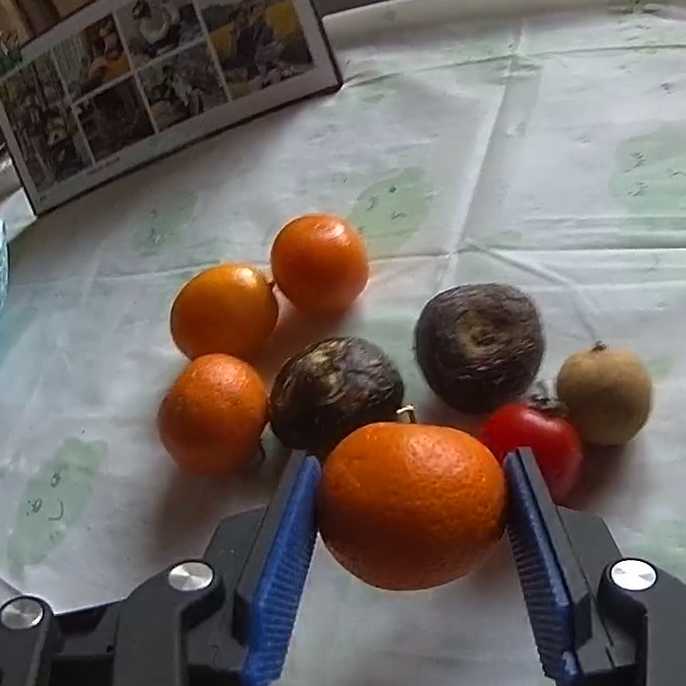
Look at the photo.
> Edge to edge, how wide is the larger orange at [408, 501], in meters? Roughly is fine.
about 0.04 meters
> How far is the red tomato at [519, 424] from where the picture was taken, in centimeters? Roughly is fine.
about 14 centimeters
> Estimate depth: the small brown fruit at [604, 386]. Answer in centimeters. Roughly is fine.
about 14 centimeters
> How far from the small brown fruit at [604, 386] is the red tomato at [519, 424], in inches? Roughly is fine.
about 1 inch
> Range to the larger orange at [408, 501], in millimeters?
about 101 millimeters
